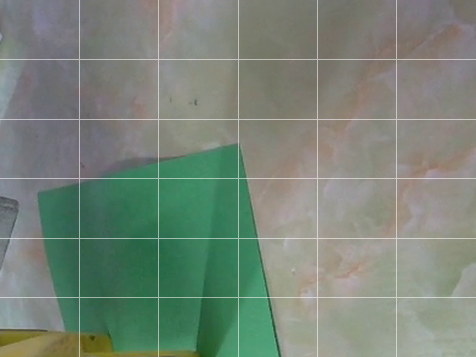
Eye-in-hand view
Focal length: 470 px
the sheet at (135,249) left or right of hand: Left.
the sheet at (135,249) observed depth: 24 centimeters.
